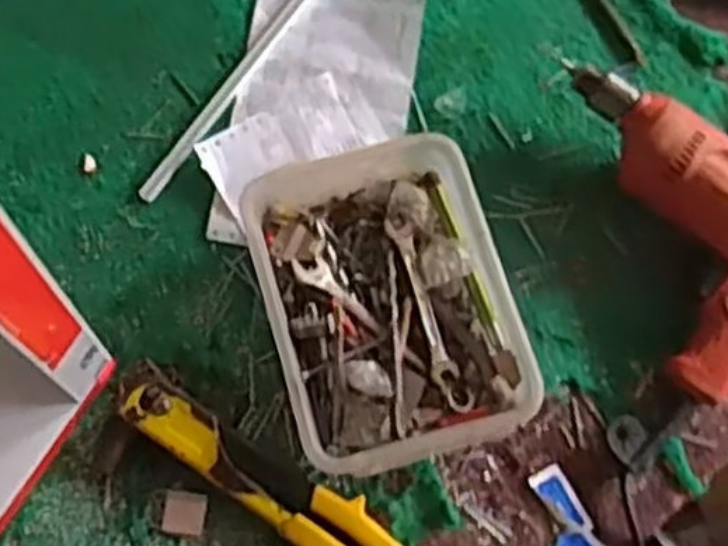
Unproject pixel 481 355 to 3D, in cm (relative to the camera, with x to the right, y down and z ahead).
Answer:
(8.2, 5.8, 70.7)

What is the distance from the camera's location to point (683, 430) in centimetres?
74.5

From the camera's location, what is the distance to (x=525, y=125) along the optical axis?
0.80 metres

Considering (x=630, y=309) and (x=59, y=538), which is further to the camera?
(x=630, y=309)

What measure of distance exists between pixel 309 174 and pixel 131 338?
0.599 feet

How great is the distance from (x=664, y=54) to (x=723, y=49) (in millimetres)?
47

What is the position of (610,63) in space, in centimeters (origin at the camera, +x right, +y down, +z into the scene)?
(20.0, -17.0, 82.3)

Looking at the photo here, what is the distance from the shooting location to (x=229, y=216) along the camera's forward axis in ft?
2.48

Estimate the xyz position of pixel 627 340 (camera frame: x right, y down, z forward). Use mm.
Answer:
(197, 50, 761)

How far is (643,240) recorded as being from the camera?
30.46 inches

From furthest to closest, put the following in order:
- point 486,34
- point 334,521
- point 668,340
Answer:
point 486,34
point 668,340
point 334,521

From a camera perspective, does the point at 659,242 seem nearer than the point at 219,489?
No

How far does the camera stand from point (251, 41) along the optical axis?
804 millimetres

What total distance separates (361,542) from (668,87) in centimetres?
43.9

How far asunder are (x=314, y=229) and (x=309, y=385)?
11.6 centimetres

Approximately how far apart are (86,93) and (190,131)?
3.56 inches

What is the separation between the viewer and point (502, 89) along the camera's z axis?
813 mm

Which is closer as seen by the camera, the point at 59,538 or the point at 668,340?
the point at 59,538

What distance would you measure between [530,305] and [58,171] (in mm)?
379

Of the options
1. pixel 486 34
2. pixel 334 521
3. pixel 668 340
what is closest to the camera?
pixel 334 521

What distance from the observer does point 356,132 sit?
0.78 m

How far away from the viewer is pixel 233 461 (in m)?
0.69

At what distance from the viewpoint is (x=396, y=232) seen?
2.406ft
